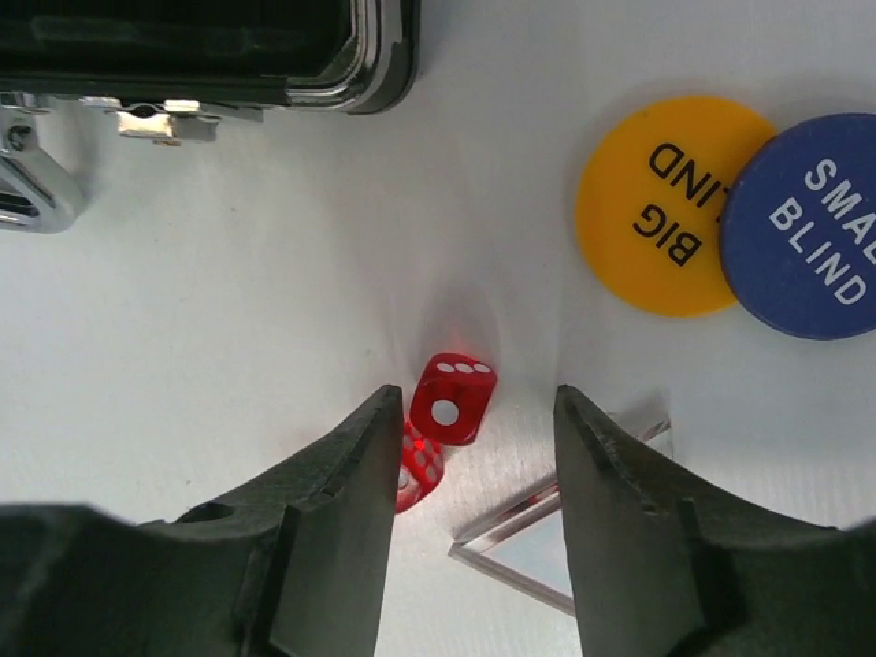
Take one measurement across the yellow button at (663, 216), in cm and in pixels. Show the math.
Actual size: about 4.7 cm
Opposite edges: (641, 308), (692, 98)
Size in pixels = sqrt((692 - 641)^2 + (308 - 98)^2) = 216 px
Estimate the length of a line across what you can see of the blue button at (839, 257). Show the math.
Actual size: about 4.6 cm
Opposite edges: (839, 115), (839, 337)
Size in pixels = 337 - 115 = 222 px
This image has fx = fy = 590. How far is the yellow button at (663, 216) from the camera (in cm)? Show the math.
Distance from the camera = focal length * actual size / size in pixels = 590 * 4.7 / 216 = 12.8 cm
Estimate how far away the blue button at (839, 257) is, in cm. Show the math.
Distance from the camera = focal length * actual size / size in pixels = 590 * 4.6 / 222 = 12.2 cm
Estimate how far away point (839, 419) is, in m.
0.14
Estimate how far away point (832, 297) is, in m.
0.13
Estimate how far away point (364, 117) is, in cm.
14.4
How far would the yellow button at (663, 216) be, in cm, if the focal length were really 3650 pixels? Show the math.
Distance from the camera = focal length * actual size / size in pixels = 3650 * 4.7 / 216 = 79.4 cm
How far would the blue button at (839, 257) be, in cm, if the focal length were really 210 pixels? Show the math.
Distance from the camera = focal length * actual size / size in pixels = 210 * 4.6 / 222 = 4.4 cm
